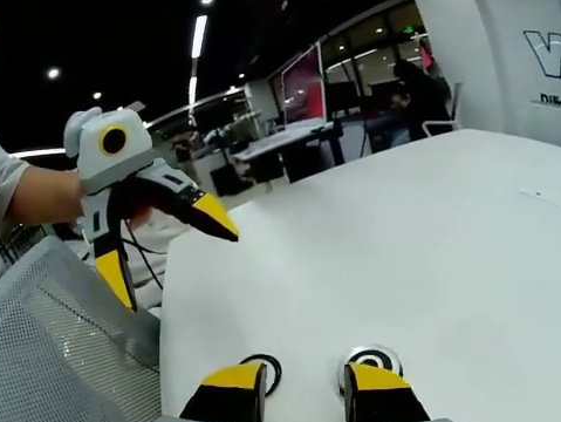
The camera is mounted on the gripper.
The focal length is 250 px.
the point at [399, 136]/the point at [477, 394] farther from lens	the point at [399, 136]
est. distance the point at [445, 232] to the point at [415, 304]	12.7 centimeters
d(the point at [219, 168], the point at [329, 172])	305.5 centimeters
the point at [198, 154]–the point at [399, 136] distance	277.7 centimeters
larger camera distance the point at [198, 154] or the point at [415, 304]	the point at [198, 154]
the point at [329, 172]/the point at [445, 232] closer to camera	the point at [445, 232]
